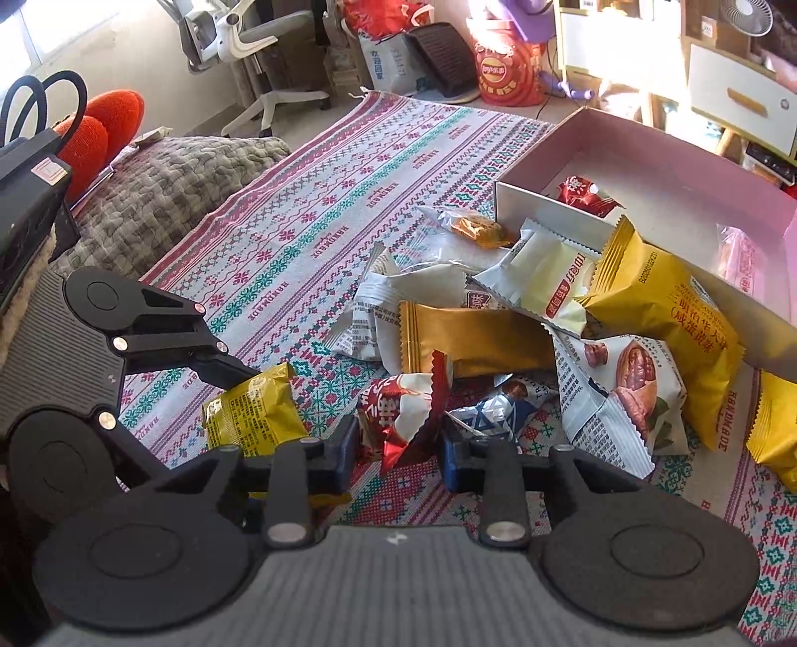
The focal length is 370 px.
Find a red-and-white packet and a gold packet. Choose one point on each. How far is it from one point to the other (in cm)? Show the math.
Red-and-white packet: at (403, 410), depth ≈ 12.1 cm
Gold packet: at (478, 338), depth ≈ 17.5 cm
Offset across the image ≈ 4.4 cm
Depth offset = 17.5 − 12.1 = 5.4 cm
Total distance = √(offset across the image² + depth offset²) = √(4.4² + 5.4²) = 7.0 cm
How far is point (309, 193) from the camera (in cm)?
35.2
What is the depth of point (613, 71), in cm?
73.3
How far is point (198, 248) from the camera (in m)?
0.343
